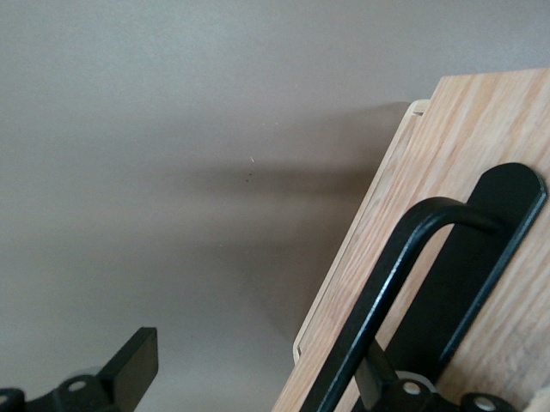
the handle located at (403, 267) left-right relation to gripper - Right.
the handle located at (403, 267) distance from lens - 0.116 meters.
